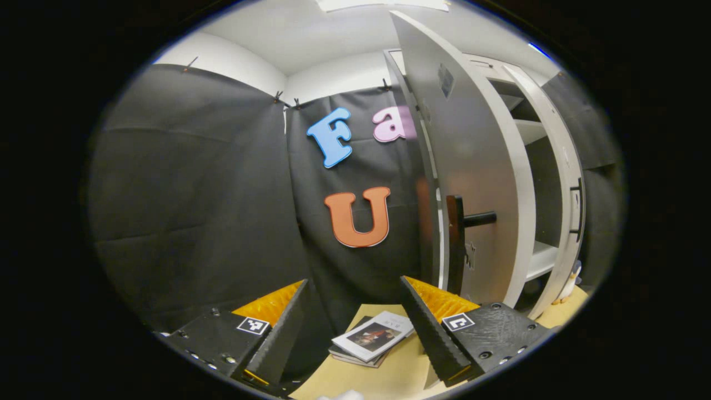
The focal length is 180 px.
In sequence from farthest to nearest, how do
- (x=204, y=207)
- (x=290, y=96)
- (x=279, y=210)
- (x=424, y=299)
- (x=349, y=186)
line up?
1. (x=290, y=96)
2. (x=349, y=186)
3. (x=279, y=210)
4. (x=204, y=207)
5. (x=424, y=299)

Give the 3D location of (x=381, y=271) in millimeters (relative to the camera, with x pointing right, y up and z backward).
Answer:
(135, -403, -846)

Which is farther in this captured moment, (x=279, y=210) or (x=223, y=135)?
(x=279, y=210)

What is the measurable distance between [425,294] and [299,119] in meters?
1.078

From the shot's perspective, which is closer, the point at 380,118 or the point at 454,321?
the point at 454,321

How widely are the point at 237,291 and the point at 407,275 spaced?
79.8 cm

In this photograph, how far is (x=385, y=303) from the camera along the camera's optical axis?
33.14 inches

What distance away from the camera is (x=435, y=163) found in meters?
0.301

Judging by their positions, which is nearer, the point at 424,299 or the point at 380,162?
the point at 424,299

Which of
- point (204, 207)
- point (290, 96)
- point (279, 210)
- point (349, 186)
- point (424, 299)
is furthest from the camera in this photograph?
point (290, 96)

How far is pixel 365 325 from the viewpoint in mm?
505

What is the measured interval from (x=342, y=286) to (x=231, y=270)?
0.606 metres

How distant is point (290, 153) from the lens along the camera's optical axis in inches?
34.88

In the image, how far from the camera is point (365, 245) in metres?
0.863

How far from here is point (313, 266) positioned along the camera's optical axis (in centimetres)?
92.4

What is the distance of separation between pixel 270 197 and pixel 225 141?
0.346 m

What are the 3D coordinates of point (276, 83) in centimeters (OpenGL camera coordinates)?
(-75.6, 131.0, -122.1)

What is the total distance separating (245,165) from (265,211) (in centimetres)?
24.0

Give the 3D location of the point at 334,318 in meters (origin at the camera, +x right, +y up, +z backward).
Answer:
(-0.131, -0.838, -0.907)

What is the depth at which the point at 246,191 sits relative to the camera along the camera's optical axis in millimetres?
630

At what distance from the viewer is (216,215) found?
19.83 inches

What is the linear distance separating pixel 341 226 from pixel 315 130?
1.999 feet

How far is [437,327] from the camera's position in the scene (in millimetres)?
63
